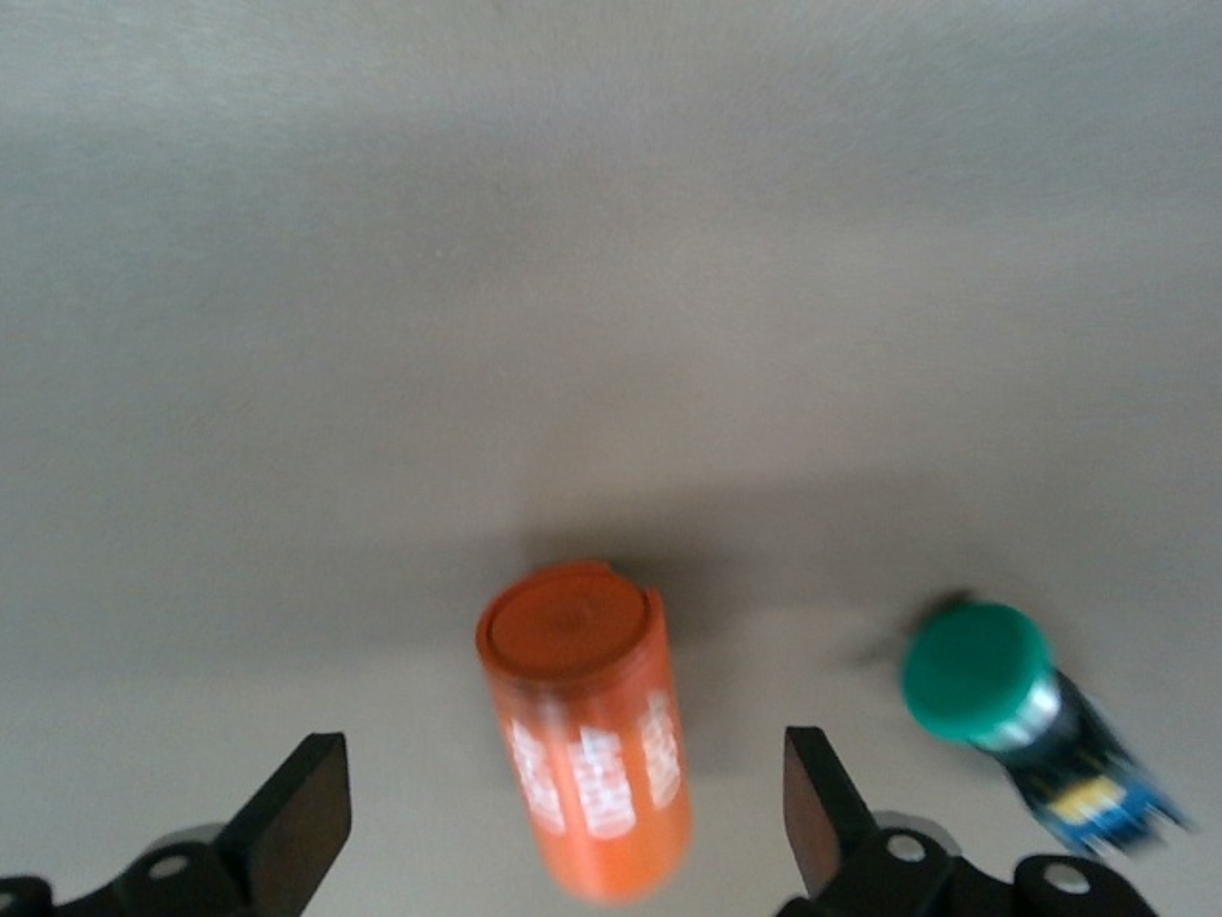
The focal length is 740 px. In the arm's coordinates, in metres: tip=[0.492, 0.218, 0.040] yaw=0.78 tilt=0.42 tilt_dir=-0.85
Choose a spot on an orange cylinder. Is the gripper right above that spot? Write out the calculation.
Orange cylinder: at (589, 736)
Where the gripper would land: (571, 737)
Error right in the picture: about 0.004 m
Error up in the picture: about 0.000 m
Picture right, in the arm's axes = (cos(yaw), sin(yaw)) = (cos(0.78), sin(0.78)) = (0.711, 0.703)
Picture up, in the arm's axes = (-sin(yaw), cos(yaw)) = (-0.703, 0.711)
Move = error right * picture right + error up * picture up = 0.004 * (0.711, 0.703) + 0.000 * (-0.703, 0.711) = (0.003, 0.003) m
Goal = tip + move = (0.492, 0.218) + (0.003, 0.003) = (0.495, 0.221) m
Length of the move = sqrt(0.003^2 + 0.003^2) = 0.004 m
Lined up (within 0.02 m)? 0.004 < 0.02, so yes
